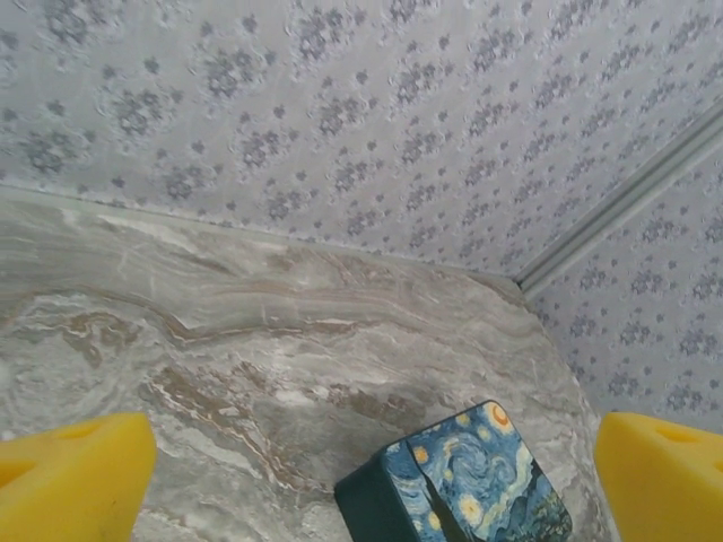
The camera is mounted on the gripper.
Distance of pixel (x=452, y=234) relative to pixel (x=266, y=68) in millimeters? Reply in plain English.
I'd say 392 mm.
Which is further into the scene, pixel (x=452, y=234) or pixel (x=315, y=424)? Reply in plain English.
Pixel (x=452, y=234) is further away.
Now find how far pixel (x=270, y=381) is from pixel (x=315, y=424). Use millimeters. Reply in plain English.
I get 57 mm.
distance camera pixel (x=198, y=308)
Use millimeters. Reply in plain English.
Estimated at 411 mm.
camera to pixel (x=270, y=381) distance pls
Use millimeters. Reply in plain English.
It's about 404 mm away.
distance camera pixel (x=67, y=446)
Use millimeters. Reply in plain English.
I'd estimate 74 mm.
